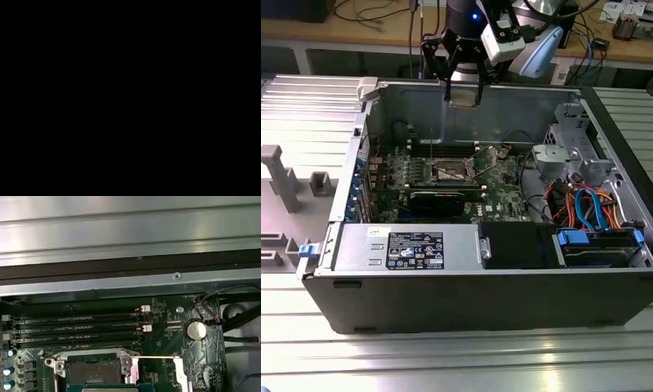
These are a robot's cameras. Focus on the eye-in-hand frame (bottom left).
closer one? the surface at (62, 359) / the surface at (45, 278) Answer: the surface at (45, 278)
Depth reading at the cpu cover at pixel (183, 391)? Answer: 0.278 meters
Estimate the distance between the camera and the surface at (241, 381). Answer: 0.348 meters
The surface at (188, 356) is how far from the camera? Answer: 0.333 meters
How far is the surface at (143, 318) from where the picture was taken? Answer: 0.318 meters
